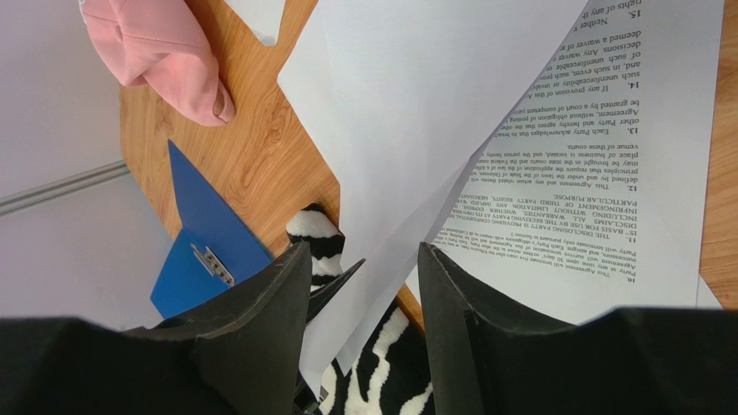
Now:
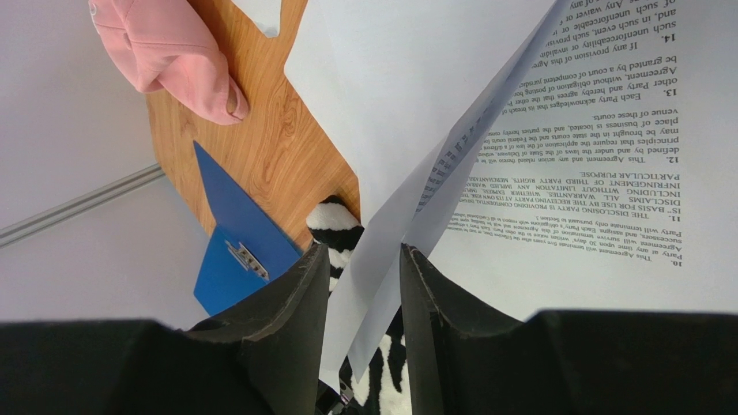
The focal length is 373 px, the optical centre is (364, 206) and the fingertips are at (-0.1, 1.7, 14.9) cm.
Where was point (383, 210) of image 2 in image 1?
[365, 220]
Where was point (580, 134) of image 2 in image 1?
[556, 160]
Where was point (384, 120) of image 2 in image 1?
[373, 133]
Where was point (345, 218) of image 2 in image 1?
[325, 226]
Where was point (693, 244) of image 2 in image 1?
[645, 263]
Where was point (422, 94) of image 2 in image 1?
[413, 111]
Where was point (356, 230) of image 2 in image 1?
[336, 238]
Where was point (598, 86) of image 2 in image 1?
[574, 119]
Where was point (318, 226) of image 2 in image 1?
[298, 232]
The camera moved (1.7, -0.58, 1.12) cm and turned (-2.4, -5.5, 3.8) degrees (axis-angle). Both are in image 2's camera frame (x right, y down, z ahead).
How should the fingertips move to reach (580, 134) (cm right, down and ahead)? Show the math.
In image 1: (556, 160)
Lens distortion: small
Without the rotation = (556, 160) rotated by (2.4, 5.5, -3.8) degrees = (601, 126)
Disparity in x = 601 - 580 = 21 px
Pixels from centre = 601 - 364 = 237 px
Depth = (focal length * move right - pixels from centre * move ahead) / disparity = (373 * 1.7 - 237 * 1.12) / 21 = (634.1 - 265.44) / 21 = 368.66 / 21 = 17.6 cm
Right of the camera = (x - centre x) * depth / focal length = (580 - 364) * 17.6 / 373 = 10.2 cm
Down from the camera = (y - centre y) * depth / focal length = (134 - 206) * 17.6 / 373 = -3.4 cm
Offset = (right, down, depth) - fingertips = (10.2, -3.4, 17.6) - (-0.1, 1.7, 14.9) = (10.3, -5.1, 2.7) cm
Would the fingertips close on that exact spot? no
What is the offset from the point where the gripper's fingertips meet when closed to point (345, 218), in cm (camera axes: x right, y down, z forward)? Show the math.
In image 1: (325, 226)
Lens distortion: small
Without the rotation = (325, 226) rotated by (2.4, 5.5, -3.8) degrees = (362, 212)
Disparity in x = 362 - 345 = 17 px
Pixels from centre = 362 - 364 = -2 px
Depth = (focal length * move right - pixels from centre * move ahead) / disparity = (373 * 1.7 - (-2) * 1.12) / 17 = (634.1 - (-2.24)) / 17 = 636.34 / 17 = 37.4 cm
Right of the camera = (x - centre x) * depth / focal length = (345 - 364) * 37.4 / 373 = -1.9 cm
Down from the camera = (y - centre y) * depth / focal length = (218 - 206) * 37.4 / 373 = 1.2 cm
Offset = (right, down, depth) - fingertips = (-1.9, 1.2, 37.4) - (-0.1, 1.7, 14.9) = (-1.8, -0.5, 22.5) cm
Would the fingertips close on that exact spot? no
